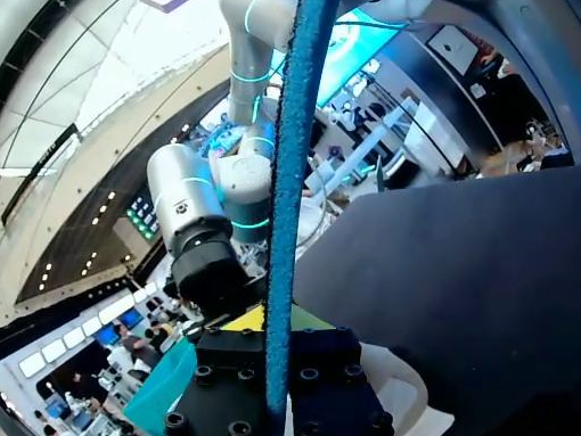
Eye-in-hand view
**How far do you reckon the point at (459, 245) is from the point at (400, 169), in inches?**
106.8 inches

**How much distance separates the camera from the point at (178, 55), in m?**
4.065 metres

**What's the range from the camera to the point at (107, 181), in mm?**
4435 millimetres

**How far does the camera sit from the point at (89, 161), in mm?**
3869 millimetres

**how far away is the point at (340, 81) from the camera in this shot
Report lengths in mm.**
1205 millimetres

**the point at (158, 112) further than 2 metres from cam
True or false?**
True

